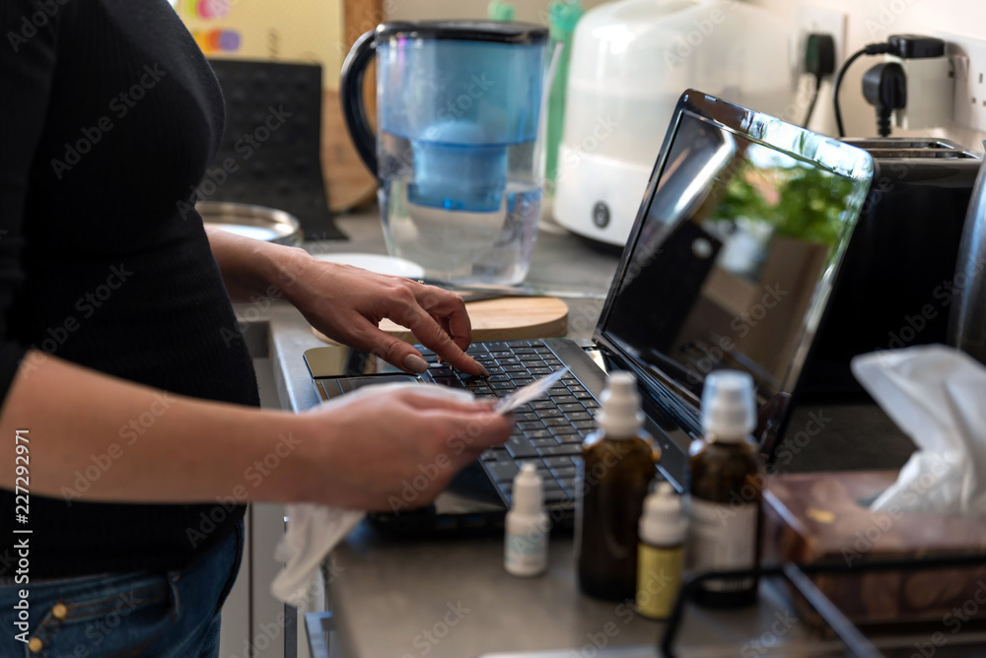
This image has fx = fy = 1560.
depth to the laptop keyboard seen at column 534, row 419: 1.15 metres
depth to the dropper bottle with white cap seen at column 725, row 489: 0.90 metres
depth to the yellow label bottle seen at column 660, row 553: 0.91 metres
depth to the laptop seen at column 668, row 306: 1.25 metres
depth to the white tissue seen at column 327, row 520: 0.98 metres
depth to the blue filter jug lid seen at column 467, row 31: 1.65 metres
